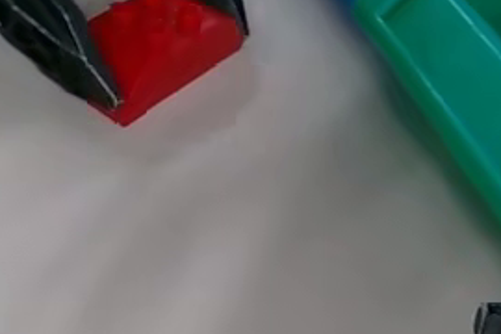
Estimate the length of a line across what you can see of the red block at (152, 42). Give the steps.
Real size ~ 3.3 cm
Edge pixels: (125, 1), (182, 86)
Size in the image = sqrt((182 - 125)**2 + (86 - 1)**2) = 102 px
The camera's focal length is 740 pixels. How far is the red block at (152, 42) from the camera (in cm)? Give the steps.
Depth = focal length * real size / size in the image = 740 * 3.3 / 102 = 23.9 cm
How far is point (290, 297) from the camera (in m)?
0.200
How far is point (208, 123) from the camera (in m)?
0.238
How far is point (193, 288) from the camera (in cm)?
20.0
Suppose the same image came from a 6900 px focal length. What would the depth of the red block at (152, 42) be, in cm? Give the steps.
Depth = focal length * real size / size in the image = 6900 * 3.3 / 102 = 223.2 cm
